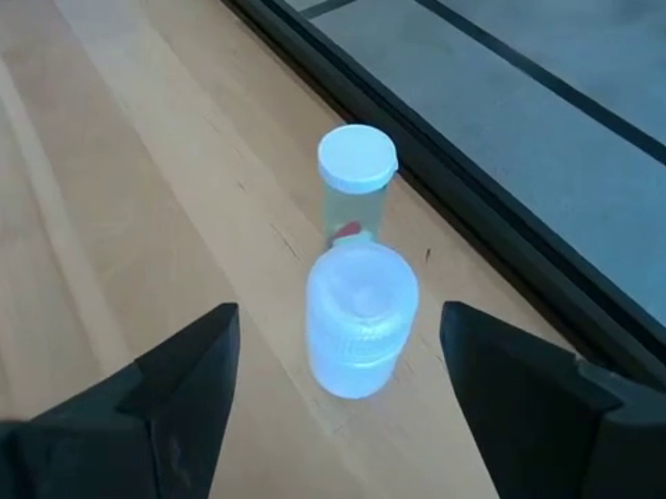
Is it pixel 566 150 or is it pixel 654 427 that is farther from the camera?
pixel 566 150

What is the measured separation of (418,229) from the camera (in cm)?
20.8

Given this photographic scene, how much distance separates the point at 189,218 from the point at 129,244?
1.17 inches

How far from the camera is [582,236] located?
1.230 metres

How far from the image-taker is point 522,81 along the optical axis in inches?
62.07

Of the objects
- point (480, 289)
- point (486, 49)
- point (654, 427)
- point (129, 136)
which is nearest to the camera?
point (654, 427)

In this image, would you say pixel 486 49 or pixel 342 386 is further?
pixel 486 49

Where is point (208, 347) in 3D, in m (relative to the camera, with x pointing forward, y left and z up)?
(0.079, 0.022, -0.017)

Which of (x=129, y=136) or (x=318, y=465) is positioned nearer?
(x=318, y=465)

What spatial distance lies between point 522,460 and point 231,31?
0.296 metres

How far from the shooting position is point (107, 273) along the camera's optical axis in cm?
19.5

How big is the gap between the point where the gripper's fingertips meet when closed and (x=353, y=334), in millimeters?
14

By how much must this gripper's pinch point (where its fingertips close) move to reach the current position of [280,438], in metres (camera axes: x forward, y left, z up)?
(0.050, 0.023, -0.049)

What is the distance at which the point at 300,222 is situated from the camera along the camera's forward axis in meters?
0.210

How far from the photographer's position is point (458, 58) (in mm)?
1644

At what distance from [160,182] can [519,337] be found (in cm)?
19.2

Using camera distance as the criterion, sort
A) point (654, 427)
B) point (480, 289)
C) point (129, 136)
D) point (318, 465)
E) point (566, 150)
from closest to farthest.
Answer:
point (654, 427), point (318, 465), point (480, 289), point (129, 136), point (566, 150)

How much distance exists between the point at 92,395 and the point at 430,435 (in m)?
0.129

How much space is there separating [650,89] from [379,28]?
0.960 metres

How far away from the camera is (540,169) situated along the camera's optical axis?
1358 mm

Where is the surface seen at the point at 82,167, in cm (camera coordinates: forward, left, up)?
(22.9, 13.2, 4.4)

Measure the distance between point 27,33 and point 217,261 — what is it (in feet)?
0.793

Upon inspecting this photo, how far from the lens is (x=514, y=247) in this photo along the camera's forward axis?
7.51 inches

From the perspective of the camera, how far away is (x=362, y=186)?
150 mm

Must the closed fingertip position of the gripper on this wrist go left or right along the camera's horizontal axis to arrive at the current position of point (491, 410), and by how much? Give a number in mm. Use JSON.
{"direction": "right", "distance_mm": 26}

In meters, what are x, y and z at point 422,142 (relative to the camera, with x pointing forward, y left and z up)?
(0.216, -0.042, 0.051)

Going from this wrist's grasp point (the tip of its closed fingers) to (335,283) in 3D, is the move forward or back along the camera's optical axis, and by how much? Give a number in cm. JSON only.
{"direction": "forward", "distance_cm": 1.8}
